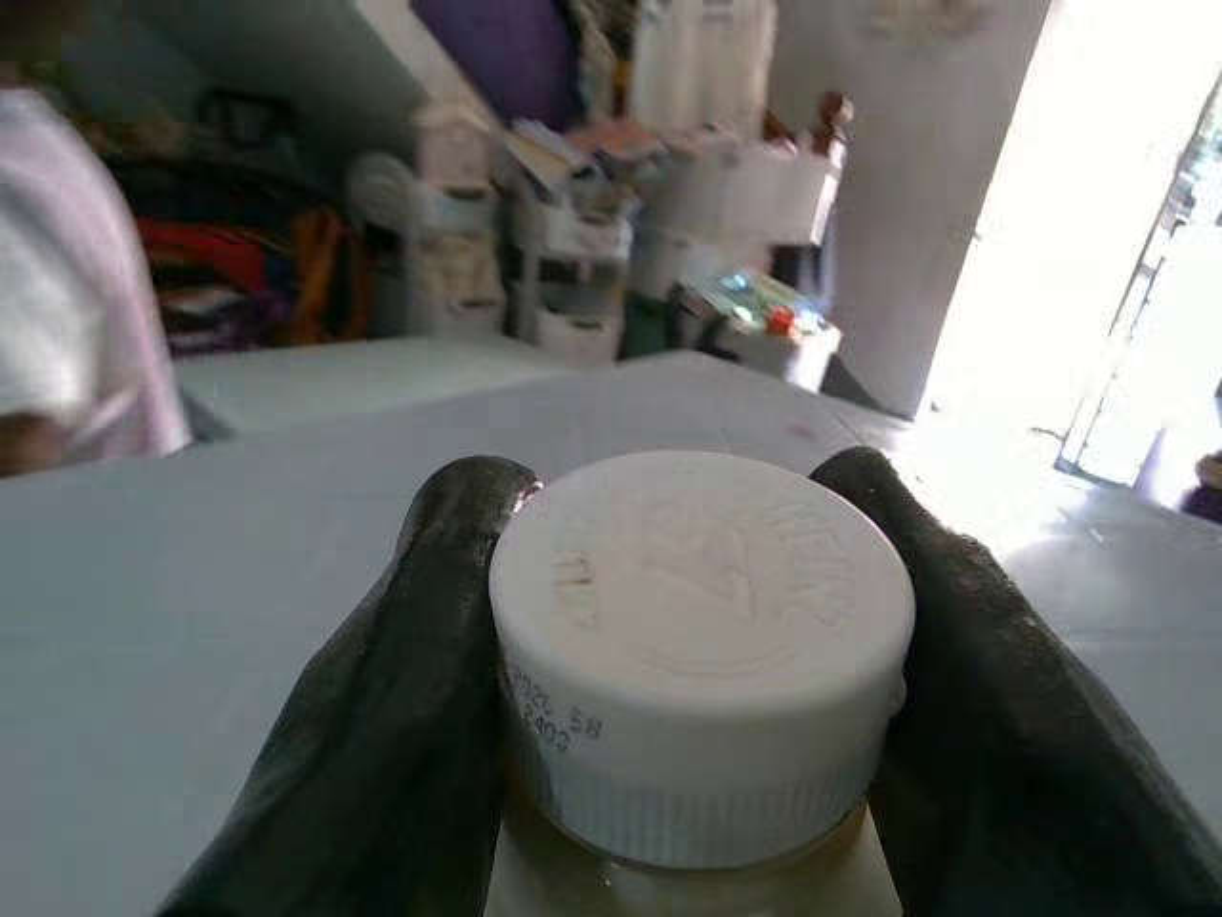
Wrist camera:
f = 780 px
Input: Measured side to side, is the white-capped jar larger than 0.8 in? Answer in JSON.
Output: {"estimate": true}
Input: the depth at the white-capped jar in inches? Round it. Answer in JSON.
Output: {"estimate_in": 2}
